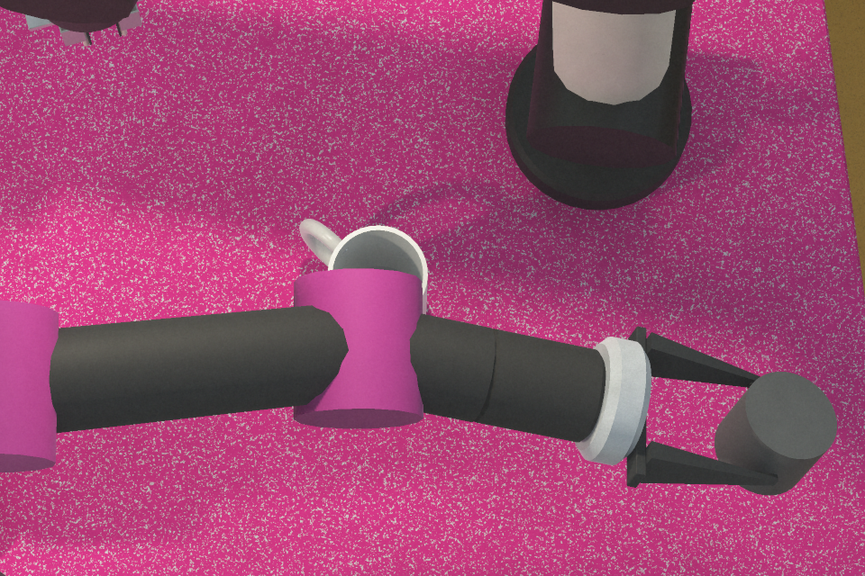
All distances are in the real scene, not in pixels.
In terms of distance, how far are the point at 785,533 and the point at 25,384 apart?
0.679m

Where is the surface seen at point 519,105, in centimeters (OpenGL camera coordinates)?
(6.0, 12.6, -184.5)

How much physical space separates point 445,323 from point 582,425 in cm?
9.5

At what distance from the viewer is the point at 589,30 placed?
1.557m

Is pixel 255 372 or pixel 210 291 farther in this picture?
pixel 210 291

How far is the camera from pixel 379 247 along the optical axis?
1794mm

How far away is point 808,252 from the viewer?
1862 millimetres

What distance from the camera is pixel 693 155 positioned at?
6.153ft

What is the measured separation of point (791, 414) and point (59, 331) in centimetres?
42.0

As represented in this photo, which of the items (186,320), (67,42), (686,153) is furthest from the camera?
(686,153)

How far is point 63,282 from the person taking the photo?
1.853m

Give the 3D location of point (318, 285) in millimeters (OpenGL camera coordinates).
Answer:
(-61, 1, -1443)

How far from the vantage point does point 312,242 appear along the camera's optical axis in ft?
5.943

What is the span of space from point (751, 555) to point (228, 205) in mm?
434

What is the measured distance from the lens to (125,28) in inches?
69.47

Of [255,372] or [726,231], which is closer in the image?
[255,372]

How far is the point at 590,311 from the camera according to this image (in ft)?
6.075
